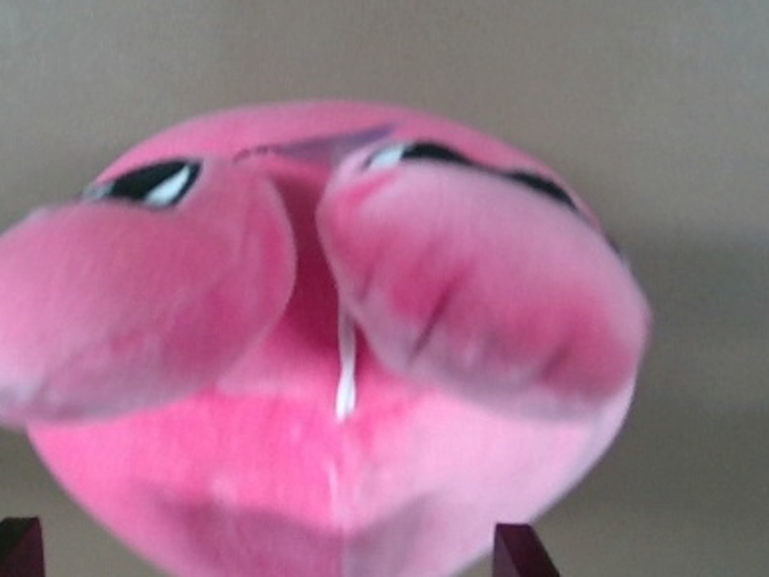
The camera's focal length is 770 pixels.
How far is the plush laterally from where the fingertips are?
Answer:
1.1 cm right.
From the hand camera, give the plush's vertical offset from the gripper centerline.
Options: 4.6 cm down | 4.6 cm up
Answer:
4.6 cm up
